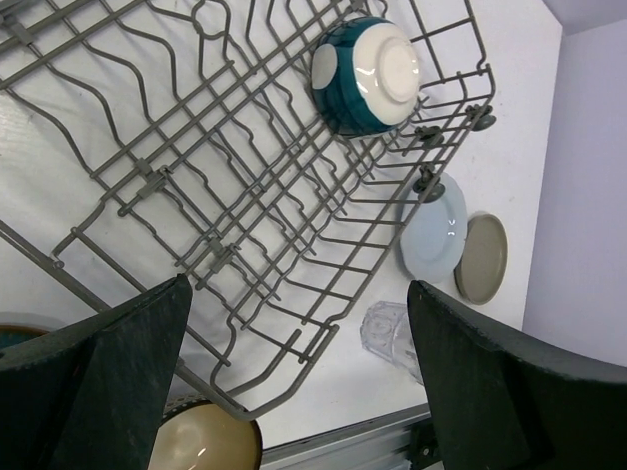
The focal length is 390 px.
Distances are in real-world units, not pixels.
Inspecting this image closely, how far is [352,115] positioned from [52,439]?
1.112ft

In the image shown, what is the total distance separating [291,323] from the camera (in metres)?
0.40

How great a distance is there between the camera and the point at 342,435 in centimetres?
46.3

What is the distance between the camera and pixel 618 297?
2.263 ft

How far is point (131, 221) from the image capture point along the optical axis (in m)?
0.29

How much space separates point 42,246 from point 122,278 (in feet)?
0.19

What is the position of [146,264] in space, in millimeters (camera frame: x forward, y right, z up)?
(304, -130, -23)

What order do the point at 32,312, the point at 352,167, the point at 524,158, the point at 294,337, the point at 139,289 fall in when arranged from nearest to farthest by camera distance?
1. the point at 32,312
2. the point at 139,289
3. the point at 294,337
4. the point at 352,167
5. the point at 524,158

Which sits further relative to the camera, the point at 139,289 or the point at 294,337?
the point at 294,337

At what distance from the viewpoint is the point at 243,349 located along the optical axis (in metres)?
0.37

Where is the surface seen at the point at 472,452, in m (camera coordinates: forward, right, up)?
(0.089, 0.037, -0.050)

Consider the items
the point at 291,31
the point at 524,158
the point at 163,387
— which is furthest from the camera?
the point at 524,158

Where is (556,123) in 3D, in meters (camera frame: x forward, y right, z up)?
(0.793, 0.496, 0.227)

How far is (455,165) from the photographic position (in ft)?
1.85

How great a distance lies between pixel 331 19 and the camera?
0.40m

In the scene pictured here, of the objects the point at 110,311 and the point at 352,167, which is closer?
the point at 110,311

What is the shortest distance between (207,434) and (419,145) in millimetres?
397

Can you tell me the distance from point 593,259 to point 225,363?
716mm

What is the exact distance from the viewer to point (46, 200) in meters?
0.26

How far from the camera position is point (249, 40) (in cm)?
34.1

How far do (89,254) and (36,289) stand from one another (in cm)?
3.9

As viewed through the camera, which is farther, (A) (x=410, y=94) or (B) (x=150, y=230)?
(A) (x=410, y=94)

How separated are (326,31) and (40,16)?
24.3 centimetres
